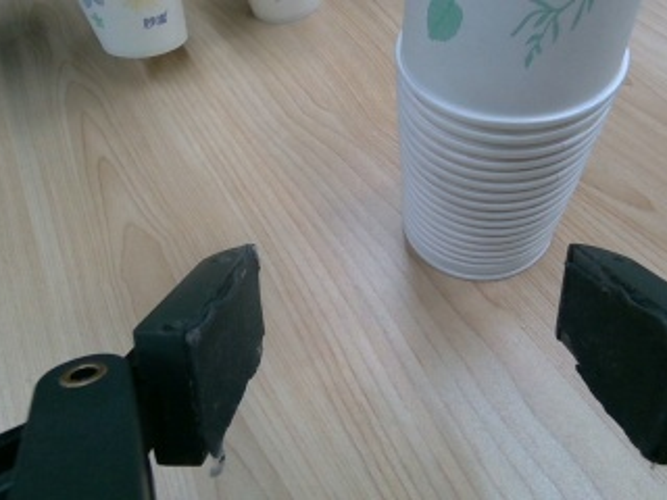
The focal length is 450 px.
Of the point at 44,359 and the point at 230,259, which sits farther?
the point at 44,359

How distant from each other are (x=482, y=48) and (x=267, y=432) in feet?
0.512

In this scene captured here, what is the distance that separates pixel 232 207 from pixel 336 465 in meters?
0.140

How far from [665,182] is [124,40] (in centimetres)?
31.9

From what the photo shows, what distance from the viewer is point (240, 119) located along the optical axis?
0.931 ft

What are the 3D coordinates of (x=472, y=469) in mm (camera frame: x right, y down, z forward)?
(51, 81, 162)

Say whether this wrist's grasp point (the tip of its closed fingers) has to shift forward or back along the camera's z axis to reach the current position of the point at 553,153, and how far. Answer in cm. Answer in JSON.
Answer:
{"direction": "forward", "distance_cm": 2.5}

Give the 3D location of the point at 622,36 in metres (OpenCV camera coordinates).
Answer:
(0.077, -0.057, 0.114)

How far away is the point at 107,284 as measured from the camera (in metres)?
0.234

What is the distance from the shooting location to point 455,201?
161 millimetres

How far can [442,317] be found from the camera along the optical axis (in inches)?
7.68

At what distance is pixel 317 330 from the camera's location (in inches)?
7.96

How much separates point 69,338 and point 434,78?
0.654ft

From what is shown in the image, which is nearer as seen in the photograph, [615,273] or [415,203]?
[615,273]

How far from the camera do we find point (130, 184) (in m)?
0.268

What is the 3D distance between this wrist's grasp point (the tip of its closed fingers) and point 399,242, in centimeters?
11.0

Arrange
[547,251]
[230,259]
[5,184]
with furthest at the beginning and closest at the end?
[5,184], [547,251], [230,259]

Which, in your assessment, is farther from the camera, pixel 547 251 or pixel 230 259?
pixel 547 251

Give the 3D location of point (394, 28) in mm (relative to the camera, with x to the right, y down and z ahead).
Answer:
(43, -155, 312)

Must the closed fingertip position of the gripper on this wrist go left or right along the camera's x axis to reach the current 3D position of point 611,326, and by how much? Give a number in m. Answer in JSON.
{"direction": "right", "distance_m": 0.031}

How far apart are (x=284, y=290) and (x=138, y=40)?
0.192 meters

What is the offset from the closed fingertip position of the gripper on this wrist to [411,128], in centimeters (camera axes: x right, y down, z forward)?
(0.8, -4.8, 4.1)

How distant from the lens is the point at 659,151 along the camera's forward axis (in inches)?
8.76

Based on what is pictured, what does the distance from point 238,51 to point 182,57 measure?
41 millimetres

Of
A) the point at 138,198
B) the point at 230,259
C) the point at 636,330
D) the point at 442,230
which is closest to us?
the point at 636,330

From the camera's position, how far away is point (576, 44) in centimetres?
10.9

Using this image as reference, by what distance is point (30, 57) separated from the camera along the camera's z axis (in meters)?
0.353
